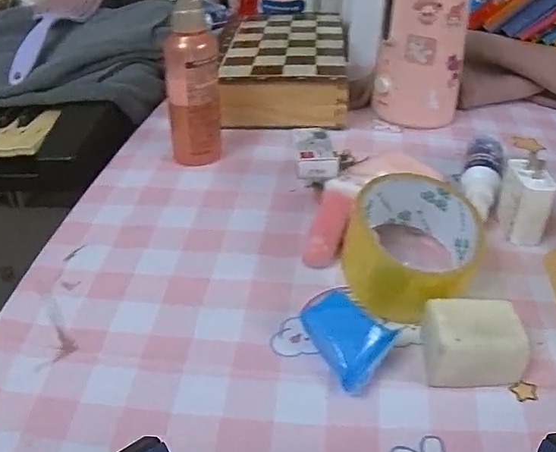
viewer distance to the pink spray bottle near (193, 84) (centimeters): 44.1
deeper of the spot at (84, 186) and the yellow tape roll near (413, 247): spot at (84, 186)
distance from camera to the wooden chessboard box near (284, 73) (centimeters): 53.2
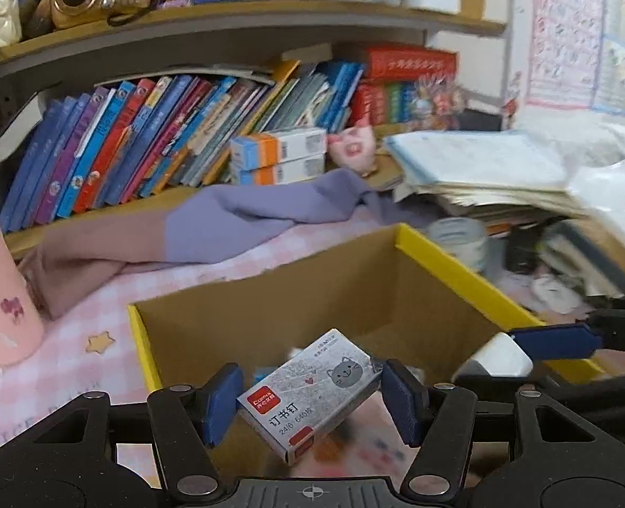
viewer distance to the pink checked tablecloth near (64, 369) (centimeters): 34.6
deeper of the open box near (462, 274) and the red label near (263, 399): open box
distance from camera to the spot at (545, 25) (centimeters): 99.1
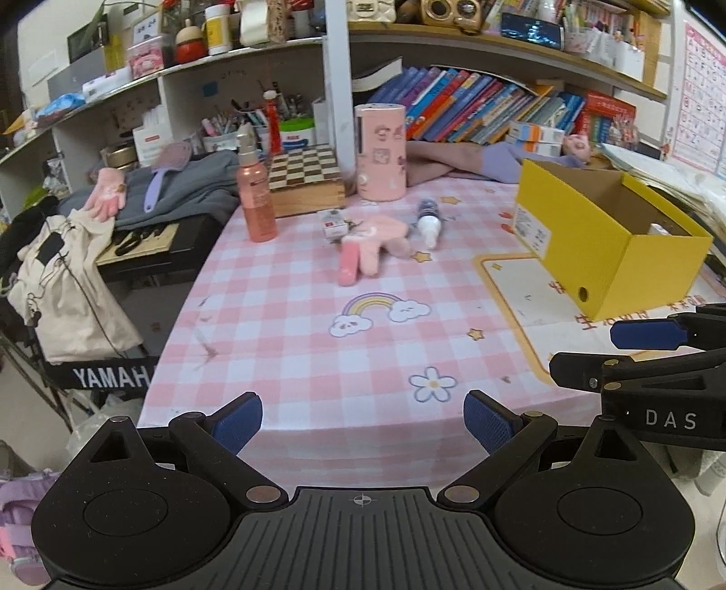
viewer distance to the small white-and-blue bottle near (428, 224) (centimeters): 43.9
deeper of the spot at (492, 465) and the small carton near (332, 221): small carton near (332, 221)
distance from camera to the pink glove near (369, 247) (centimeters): 40.0
